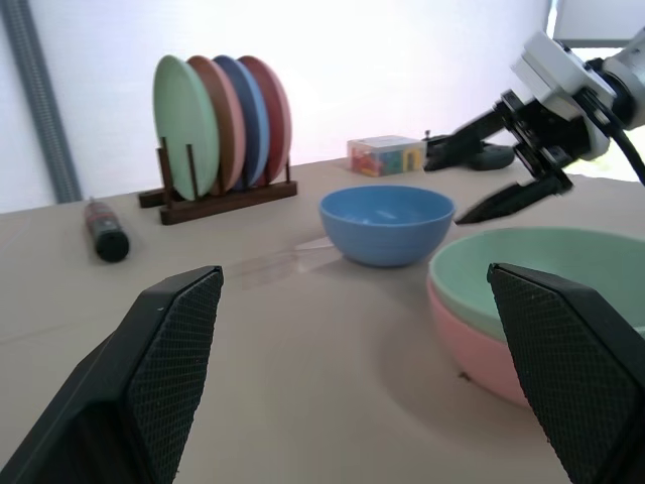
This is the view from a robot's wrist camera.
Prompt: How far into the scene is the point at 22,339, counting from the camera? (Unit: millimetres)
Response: 305 mm from the camera.

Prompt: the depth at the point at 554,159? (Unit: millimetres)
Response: It's about 281 mm away.

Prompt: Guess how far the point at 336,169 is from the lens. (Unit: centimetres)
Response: 80.6 cm, roughly.

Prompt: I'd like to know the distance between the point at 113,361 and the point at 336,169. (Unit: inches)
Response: Somewhere around 30.2 in.

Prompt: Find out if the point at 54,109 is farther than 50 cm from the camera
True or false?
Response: True

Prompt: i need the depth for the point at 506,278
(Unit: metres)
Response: It's about 0.096 m away.

